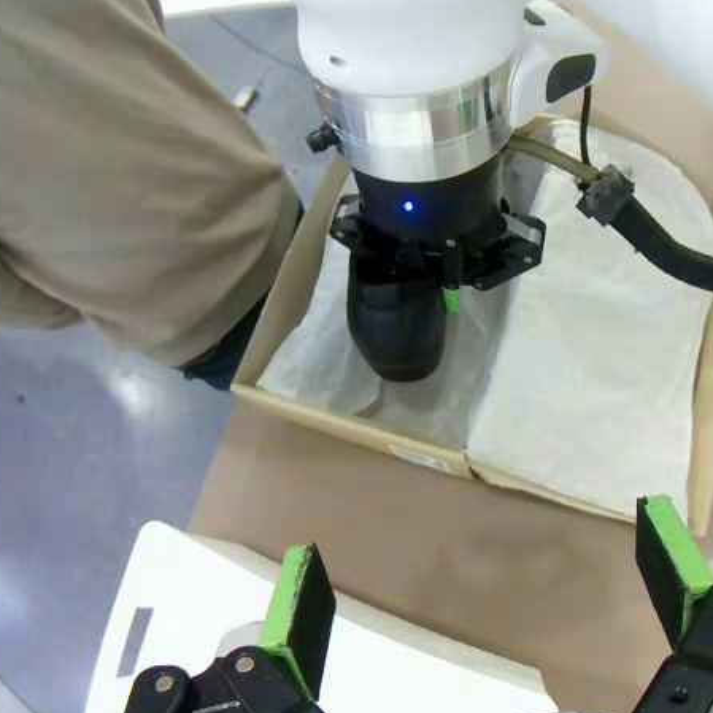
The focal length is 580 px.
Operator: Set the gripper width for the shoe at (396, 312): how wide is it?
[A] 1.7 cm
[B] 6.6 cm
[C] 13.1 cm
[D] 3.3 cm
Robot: B
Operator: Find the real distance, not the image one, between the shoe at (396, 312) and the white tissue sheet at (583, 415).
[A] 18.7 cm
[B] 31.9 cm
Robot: A
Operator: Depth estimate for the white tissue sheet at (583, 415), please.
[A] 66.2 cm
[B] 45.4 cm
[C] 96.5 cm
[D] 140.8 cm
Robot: B
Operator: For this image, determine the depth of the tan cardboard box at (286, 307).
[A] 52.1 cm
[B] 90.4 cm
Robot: A
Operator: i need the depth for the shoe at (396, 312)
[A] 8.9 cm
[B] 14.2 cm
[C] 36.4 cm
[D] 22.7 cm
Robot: C
